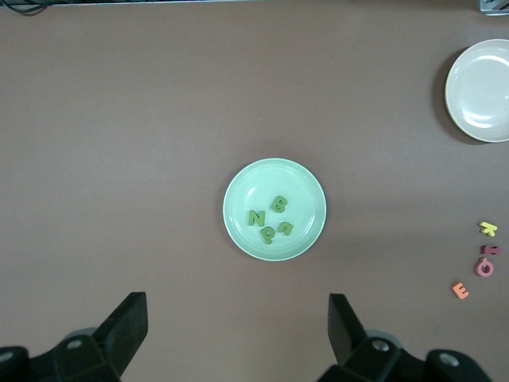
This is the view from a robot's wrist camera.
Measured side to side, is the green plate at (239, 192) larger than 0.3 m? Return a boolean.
false
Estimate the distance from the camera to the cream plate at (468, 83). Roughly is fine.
0.61 m
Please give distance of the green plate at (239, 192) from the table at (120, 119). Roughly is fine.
0.28 m
